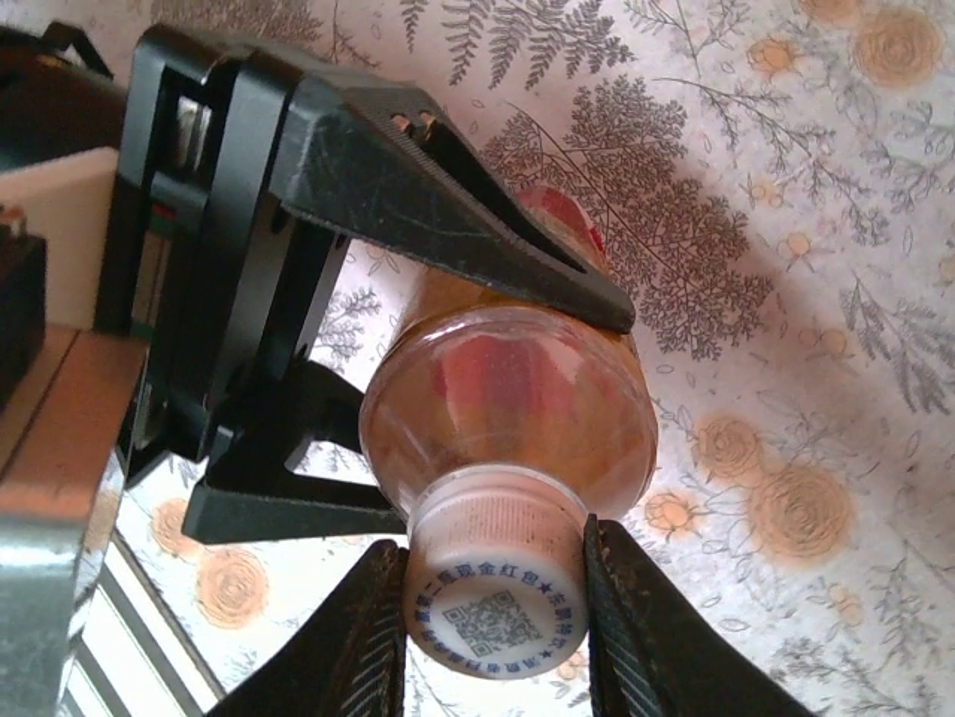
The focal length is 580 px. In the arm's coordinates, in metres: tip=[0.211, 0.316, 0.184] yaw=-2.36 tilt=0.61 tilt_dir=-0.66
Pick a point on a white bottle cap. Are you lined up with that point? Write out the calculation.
White bottle cap: pixel (496, 589)
Going straight down, the gripper lands at: (522, 482)
Offset right in the image ~ 0.002 m
Offset up in the image ~ -0.001 m
Image right, in the arm's axes = (cos(yaw), sin(yaw)) = (cos(-2.36), sin(-2.36)) = (-0.710, -0.704)
Image up, in the arm's axes = (-sin(yaw), cos(yaw)) = (0.704, -0.710)
Move = offset right * image right + offset up * image up = 0.002 * (-0.710, -0.704) + (-0.001) * (0.704, -0.710) = (-0.002, -0.001) m
New position = tip + move = (0.211, 0.316) + (-0.002, -0.001) = (0.209, 0.315) m
Distance to move = sqrt((-0.002)**2 + (-0.001)**2) = 0.002 m
Lined up (within 0.02 m)? 0.002 < 0.02, so yes
